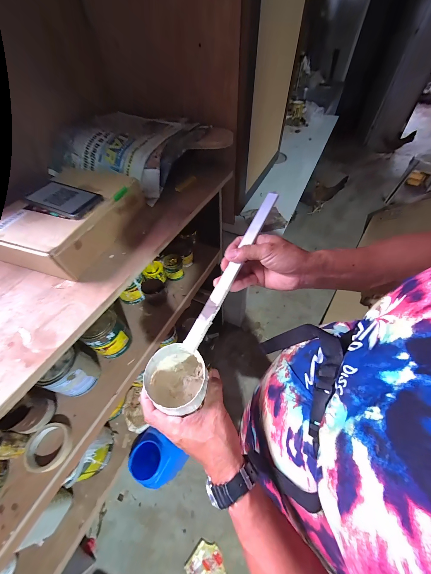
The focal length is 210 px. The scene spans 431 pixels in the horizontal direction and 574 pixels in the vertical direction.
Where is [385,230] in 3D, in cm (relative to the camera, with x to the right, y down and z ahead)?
(153.3, -50.7, 189.5)

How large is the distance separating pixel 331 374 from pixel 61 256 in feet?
1.450

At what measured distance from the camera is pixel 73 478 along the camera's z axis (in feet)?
2.003

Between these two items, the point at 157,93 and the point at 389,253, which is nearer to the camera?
the point at 389,253

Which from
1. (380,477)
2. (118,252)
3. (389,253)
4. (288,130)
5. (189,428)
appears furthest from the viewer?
(288,130)

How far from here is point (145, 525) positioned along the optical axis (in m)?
0.942

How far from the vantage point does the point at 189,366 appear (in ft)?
1.189

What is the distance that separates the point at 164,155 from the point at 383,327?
1.866ft

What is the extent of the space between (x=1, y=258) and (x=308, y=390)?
2.045ft

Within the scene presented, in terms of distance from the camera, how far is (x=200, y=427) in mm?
278

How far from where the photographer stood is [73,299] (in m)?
0.379

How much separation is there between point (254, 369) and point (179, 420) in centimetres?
119.8

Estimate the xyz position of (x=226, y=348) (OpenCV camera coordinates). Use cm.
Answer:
(7.5, 40.8, 138.9)

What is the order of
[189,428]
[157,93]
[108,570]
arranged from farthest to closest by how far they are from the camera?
[108,570] → [157,93] → [189,428]

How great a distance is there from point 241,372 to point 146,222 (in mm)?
1160

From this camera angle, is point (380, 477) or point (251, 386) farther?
point (251, 386)

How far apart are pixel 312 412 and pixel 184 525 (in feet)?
3.833

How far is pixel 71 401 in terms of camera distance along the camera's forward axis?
56.0cm

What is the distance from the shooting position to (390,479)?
132 millimetres

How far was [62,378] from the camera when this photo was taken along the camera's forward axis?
1.614ft

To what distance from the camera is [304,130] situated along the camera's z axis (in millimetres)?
1463

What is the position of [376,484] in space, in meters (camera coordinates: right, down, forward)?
(0.105, 0.129, 0.137)

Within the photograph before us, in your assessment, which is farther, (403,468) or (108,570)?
(108,570)
